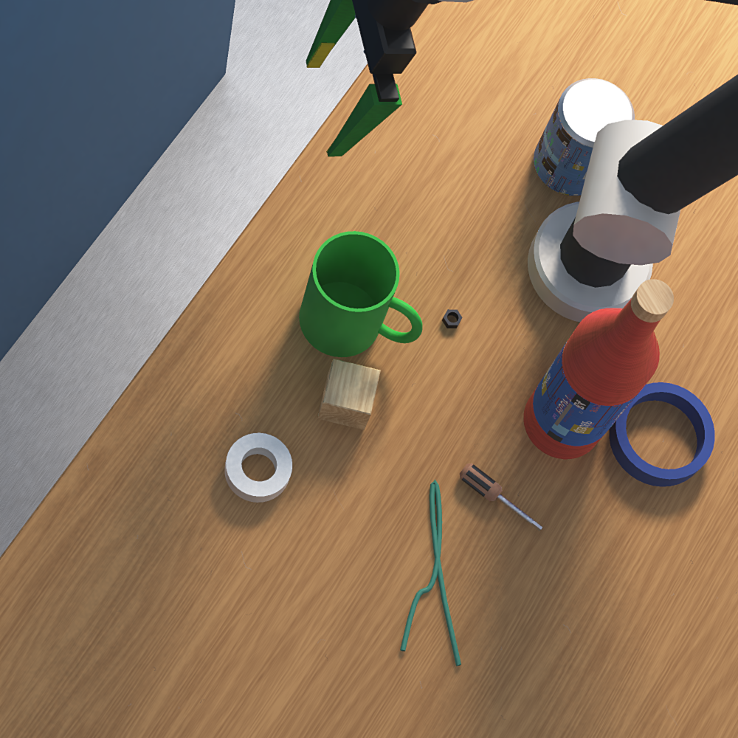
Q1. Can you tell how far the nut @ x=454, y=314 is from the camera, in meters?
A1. 1.72

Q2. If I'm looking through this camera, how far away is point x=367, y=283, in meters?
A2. 1.70

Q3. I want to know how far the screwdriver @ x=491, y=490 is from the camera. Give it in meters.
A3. 1.65

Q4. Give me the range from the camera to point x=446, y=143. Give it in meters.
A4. 1.79

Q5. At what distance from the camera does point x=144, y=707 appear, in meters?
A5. 1.55

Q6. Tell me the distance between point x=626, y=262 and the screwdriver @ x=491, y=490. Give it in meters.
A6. 0.24

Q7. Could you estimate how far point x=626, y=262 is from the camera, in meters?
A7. 1.62

